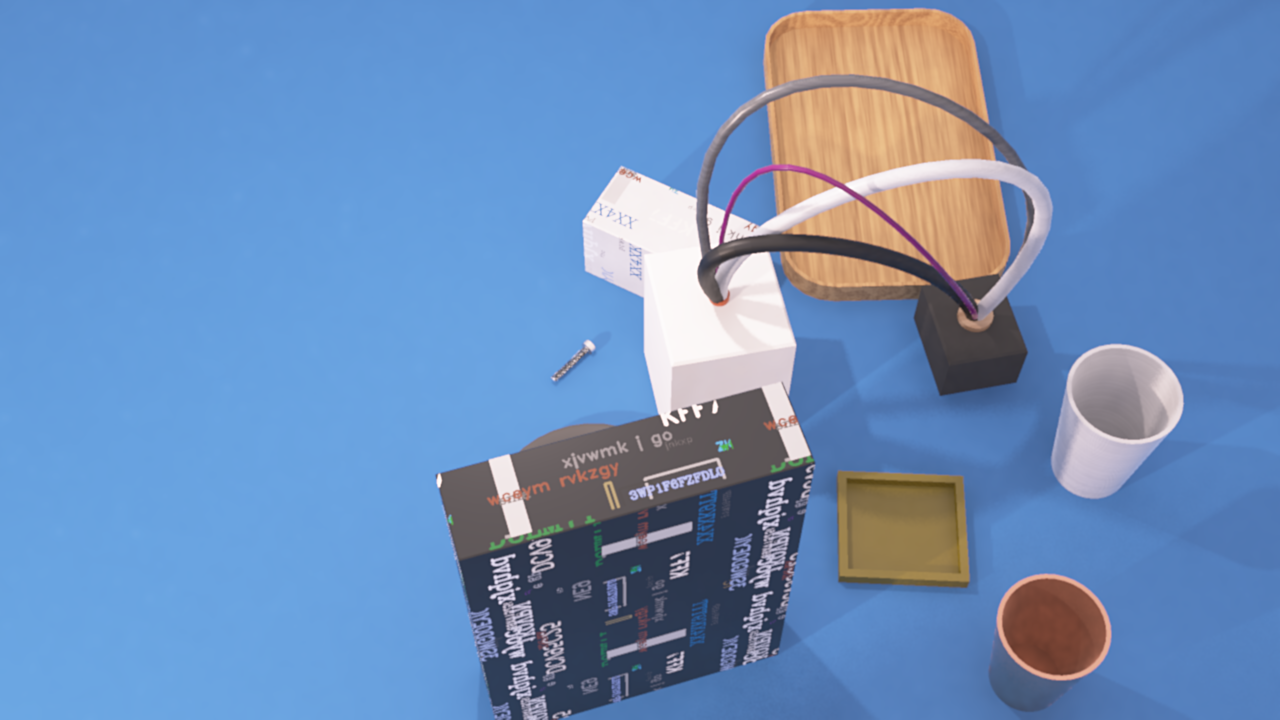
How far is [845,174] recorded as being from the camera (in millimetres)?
1417

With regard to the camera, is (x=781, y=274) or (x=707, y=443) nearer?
(x=707, y=443)

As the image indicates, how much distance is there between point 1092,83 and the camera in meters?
1.474

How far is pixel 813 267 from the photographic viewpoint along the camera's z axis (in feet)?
4.481

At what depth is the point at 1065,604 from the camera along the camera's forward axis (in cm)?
113.6

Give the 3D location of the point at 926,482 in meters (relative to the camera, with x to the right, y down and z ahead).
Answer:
(0.220, 0.094, 1.253)

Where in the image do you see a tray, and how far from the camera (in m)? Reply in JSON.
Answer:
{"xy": [902, 529], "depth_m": 1.240}

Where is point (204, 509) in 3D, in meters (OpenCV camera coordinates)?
(-0.335, 0.115, 1.253)

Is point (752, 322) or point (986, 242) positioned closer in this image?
point (752, 322)

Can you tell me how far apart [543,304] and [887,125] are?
35.3 cm

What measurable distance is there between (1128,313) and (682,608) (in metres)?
0.513

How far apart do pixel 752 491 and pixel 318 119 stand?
0.687 meters

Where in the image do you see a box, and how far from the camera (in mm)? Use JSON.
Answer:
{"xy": [631, 553], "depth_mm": 962}

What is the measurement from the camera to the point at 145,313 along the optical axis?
134.7cm

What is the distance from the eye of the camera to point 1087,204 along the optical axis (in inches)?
55.24

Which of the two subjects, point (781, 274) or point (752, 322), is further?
point (781, 274)

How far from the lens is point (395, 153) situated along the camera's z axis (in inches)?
56.43

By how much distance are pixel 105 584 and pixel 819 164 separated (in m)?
0.682

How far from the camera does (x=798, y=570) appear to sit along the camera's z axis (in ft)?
4.023
